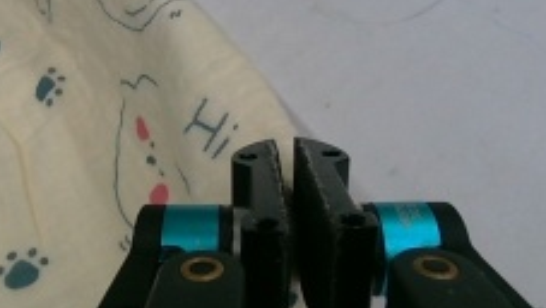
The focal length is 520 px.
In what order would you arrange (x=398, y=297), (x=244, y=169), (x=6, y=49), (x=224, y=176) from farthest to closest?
1. (x=6, y=49)
2. (x=224, y=176)
3. (x=244, y=169)
4. (x=398, y=297)

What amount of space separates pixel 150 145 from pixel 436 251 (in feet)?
0.40

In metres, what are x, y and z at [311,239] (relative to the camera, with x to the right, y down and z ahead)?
(0.006, 0.015, 0.090)

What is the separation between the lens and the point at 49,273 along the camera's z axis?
16.8 centimetres

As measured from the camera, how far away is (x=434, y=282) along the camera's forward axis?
0.07m

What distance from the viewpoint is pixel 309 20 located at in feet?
0.69

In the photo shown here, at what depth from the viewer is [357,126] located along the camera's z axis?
0.598 ft

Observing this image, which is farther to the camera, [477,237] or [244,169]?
[477,237]

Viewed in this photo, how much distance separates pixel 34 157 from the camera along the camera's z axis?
0.641ft

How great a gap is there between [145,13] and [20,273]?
9.5 centimetres

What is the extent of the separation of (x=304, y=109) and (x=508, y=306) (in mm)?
132

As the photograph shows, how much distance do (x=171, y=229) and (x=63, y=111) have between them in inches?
5.52

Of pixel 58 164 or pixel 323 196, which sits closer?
pixel 323 196

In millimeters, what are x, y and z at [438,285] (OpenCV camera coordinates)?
(20, 16, 66)

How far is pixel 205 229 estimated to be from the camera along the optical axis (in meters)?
0.08

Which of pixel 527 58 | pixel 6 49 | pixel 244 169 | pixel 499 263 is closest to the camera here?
pixel 244 169

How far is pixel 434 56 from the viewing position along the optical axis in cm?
19.3

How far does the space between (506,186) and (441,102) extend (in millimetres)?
36

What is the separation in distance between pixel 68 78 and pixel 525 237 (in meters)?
0.17

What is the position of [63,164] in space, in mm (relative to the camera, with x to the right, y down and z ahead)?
(-79, 4, 191)

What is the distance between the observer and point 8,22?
0.23 metres

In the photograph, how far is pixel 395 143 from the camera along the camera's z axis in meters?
0.18
